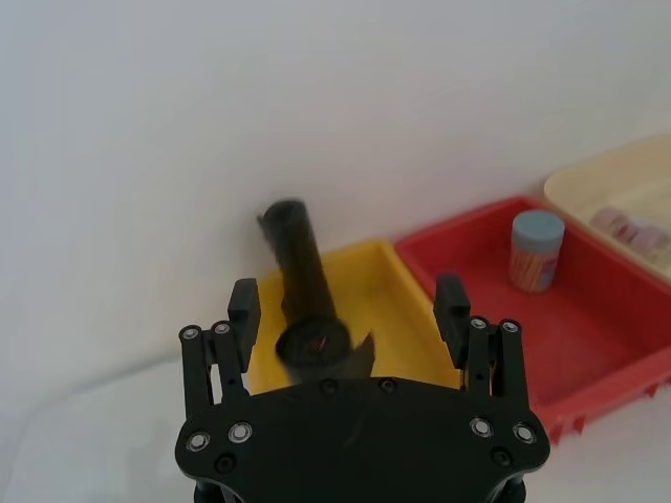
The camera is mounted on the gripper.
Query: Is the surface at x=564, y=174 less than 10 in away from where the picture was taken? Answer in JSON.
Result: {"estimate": false}
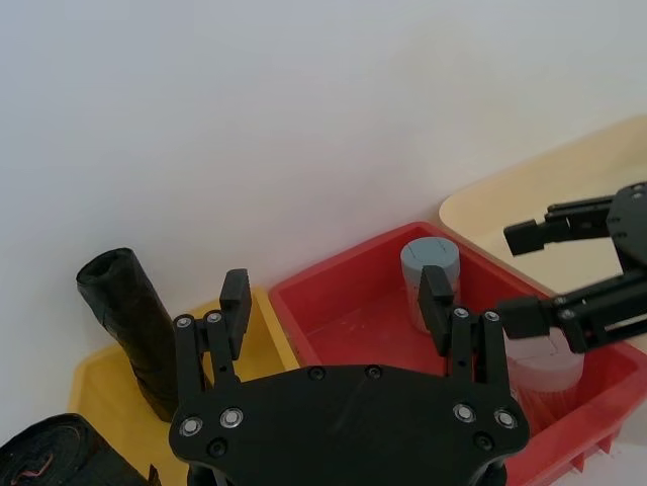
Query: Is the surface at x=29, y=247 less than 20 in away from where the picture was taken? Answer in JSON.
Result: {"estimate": true}
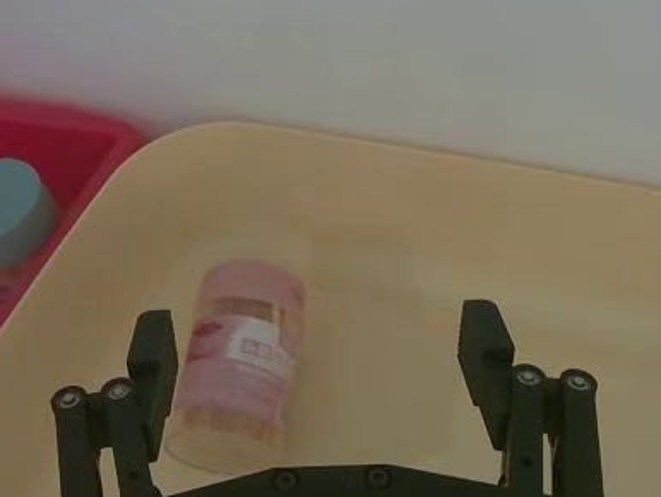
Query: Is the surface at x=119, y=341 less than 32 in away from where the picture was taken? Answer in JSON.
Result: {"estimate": true}
